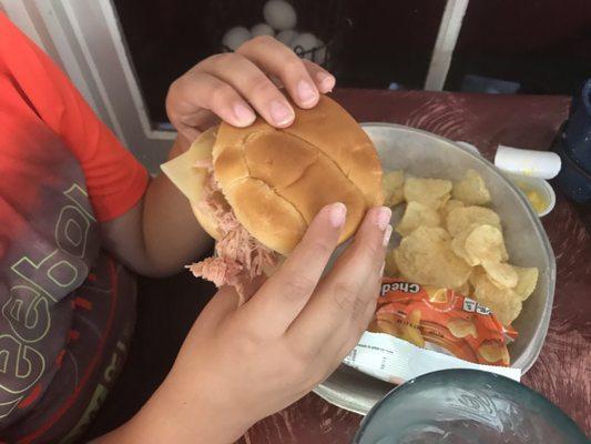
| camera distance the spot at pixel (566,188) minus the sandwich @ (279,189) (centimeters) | 16 |
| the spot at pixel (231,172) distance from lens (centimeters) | 46 |
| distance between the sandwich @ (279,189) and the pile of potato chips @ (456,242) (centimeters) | 16 |
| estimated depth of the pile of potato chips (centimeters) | 56 |
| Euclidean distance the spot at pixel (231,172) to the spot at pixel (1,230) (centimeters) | 15 |
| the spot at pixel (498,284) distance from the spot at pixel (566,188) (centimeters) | 13 |
